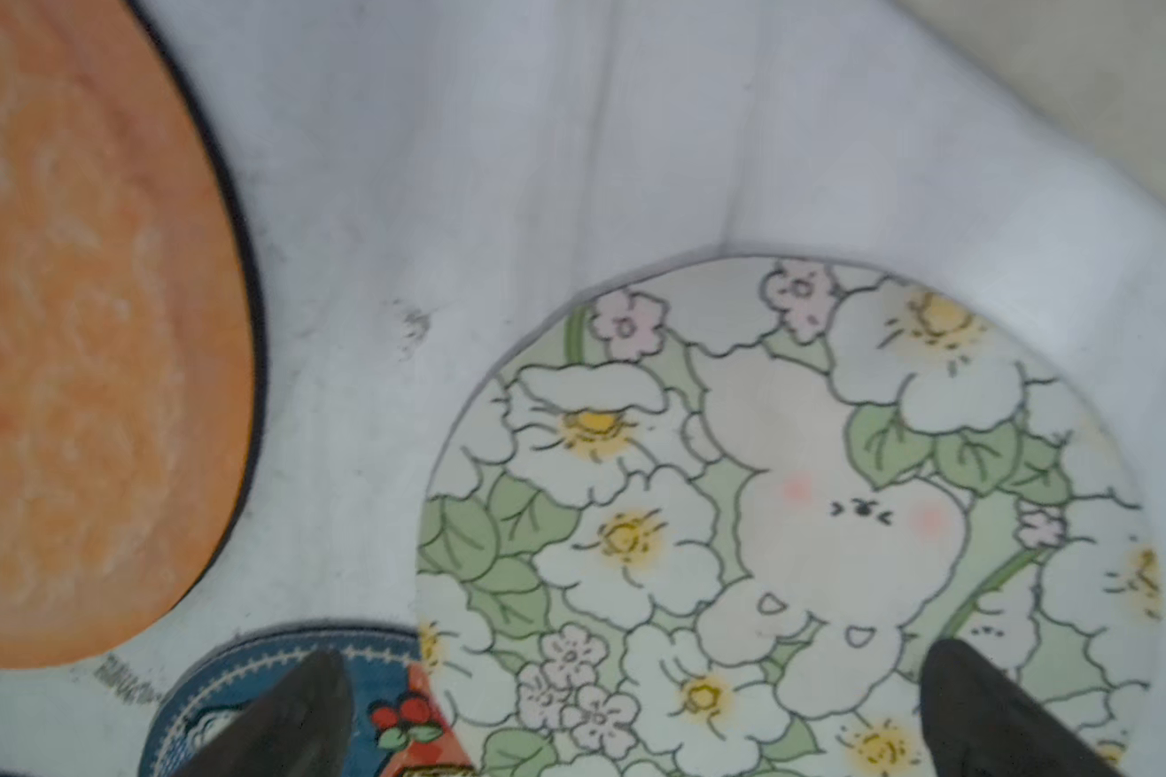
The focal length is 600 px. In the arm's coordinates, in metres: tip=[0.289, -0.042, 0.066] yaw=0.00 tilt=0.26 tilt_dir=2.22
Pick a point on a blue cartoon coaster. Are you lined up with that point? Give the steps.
Blue cartoon coaster: pixel (402, 742)
Where the gripper would land: (672, 494)
Gap right in the picture ≈ -0.081 m
Gap up in the picture ≈ -0.083 m
Picture right, in the arm's axes = (cos(yaw), sin(yaw)) = (cos(0.00), sin(0.00)) = (1.000, 0.000)
Picture up, in the arm's axes = (-sin(yaw), cos(yaw)) = (0.000, 1.000)
Move = gap right * picture right + gap up * picture up = -0.081 * (1.000, 0.000) + (-0.083) * (0.000, 1.000) = (-0.081, -0.083) m
Goal = tip + move = (0.289, -0.042) + (-0.081, -0.083) = (0.208, -0.125) m
Length of the move = sqrt((-0.081)^2 + (-0.083)^2) = 0.116 m
Lined up (within 0.02 m)? 0.116 >= 0.02, so no
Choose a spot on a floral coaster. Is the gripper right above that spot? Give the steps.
Floral coaster: pixel (774, 476)
Where the gripper would land: (672, 494)
Gap right in the picture ≈ 0.025 m
Gap up in the picture ≈ 0.007 m
Picture right, in the arm's axes = (cos(yaw), sin(yaw)) = (cos(0.00), sin(0.00)) = (1.000, 0.000)
Picture up, in the arm's axes = (-sin(yaw), cos(yaw)) = (0.000, 1.000)
Move = gap right * picture right + gap up * picture up = 0.025 * (1.000, 0.000) + 0.007 * (0.000, 1.000) = (0.025, 0.007) m
Goal = tip + move = (0.289, -0.042) + (0.025, 0.007) = (0.314, -0.035) m
Length of the move = sqrt(0.025^2 + 0.007^2) = 0.026 m
Lined up (within 0.02 m)? 0.026 >= 0.02, so no
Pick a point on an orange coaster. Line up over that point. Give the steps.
Orange coaster: pixel (24, 358)
Where the gripper would land: (672, 494)
Gap right in the picture ≈ -0.175 m
Gap up in the picture ≈ 0.028 m
Picture right, in the arm's axes = (cos(yaw), sin(yaw)) = (cos(0.00), sin(0.00)) = (1.000, 0.000)
Picture up, in the arm's axes = (-sin(yaw), cos(yaw)) = (0.000, 1.000)
Move = gap right * picture right + gap up * picture up = -0.175 * (1.000, 0.000) + 0.028 * (0.000, 1.000) = (-0.175, 0.028) m
Goal = tip + move = (0.289, -0.042) + (-0.175, 0.028) = (0.114, -0.014) m
Length of the move = sqrt((-0.175)^2 + 0.028^2) = 0.177 m
Lined up before the move (within 0.02 m)? 0.177 >= 0.02, so no
